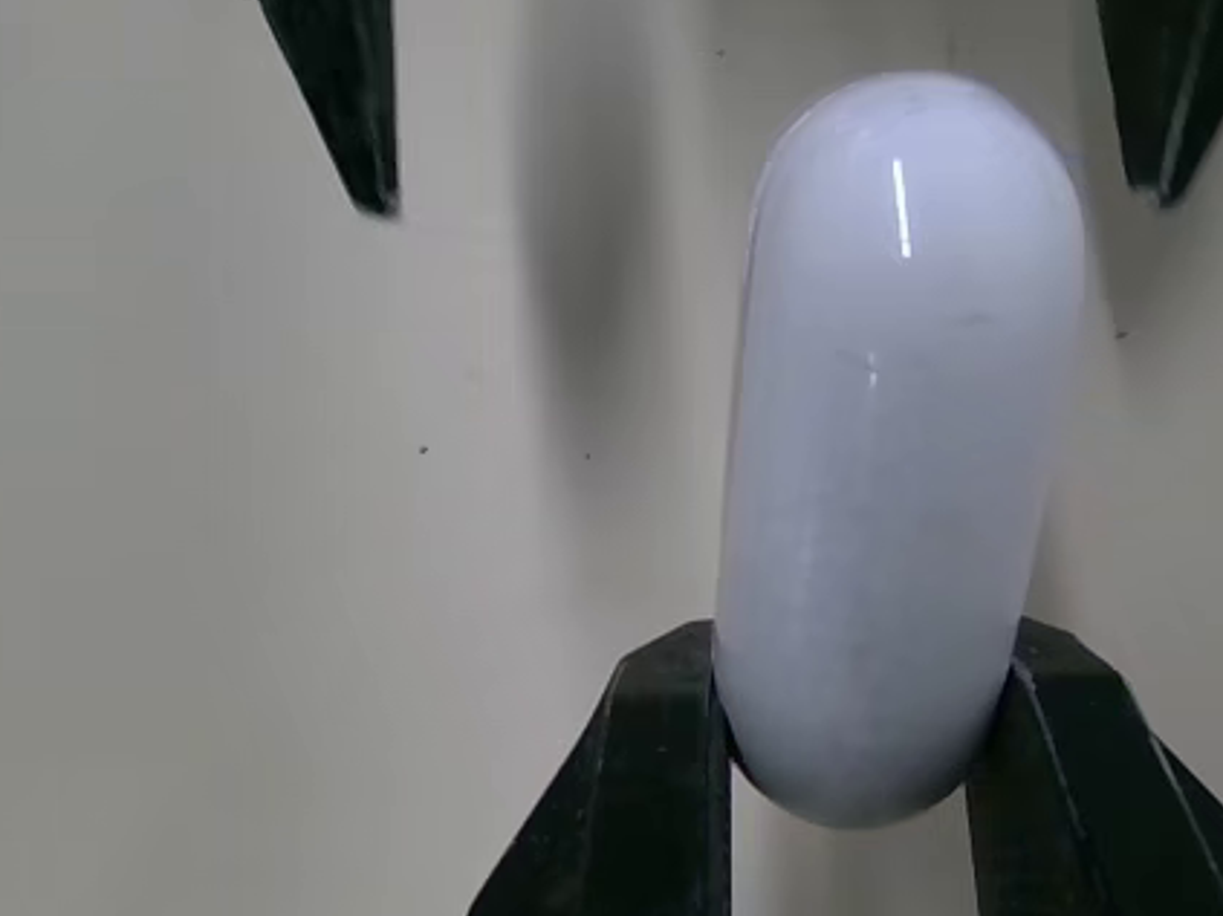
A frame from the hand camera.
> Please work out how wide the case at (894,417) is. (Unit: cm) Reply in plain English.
The case at (894,417) is roughly 2.1cm across.
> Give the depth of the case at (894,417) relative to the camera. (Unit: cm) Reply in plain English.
Along the camera's viewing axis, the case at (894,417) is 6.8cm out.
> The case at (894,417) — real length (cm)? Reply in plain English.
The length of the case at (894,417) is about 5.0cm.
